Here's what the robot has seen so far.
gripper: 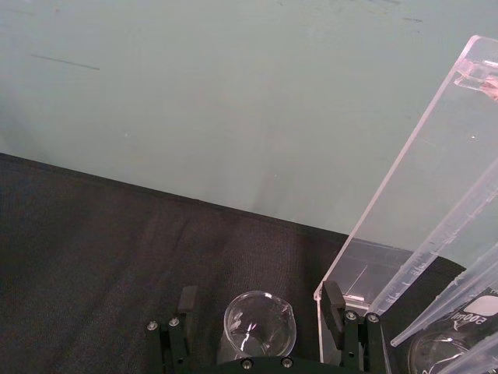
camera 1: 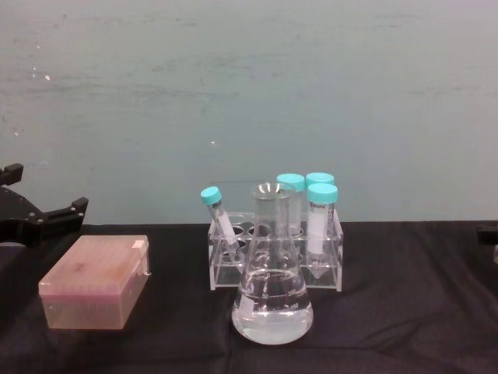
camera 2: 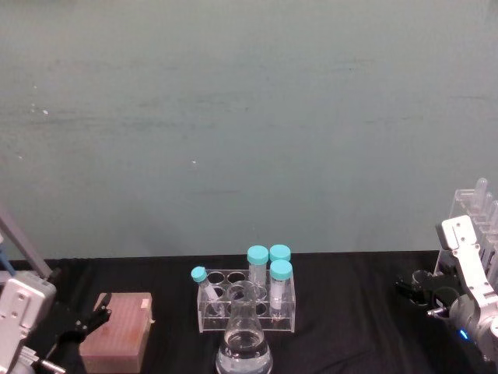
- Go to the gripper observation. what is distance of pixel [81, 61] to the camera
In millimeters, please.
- about 497 millimeters
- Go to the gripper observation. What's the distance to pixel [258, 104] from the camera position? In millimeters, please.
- about 499 millimeters
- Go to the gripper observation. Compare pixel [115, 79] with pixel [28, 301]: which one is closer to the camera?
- pixel [28, 301]
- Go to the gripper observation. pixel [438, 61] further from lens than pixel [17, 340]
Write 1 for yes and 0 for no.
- 1
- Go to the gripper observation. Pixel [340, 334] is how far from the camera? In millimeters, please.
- about 127 millimeters
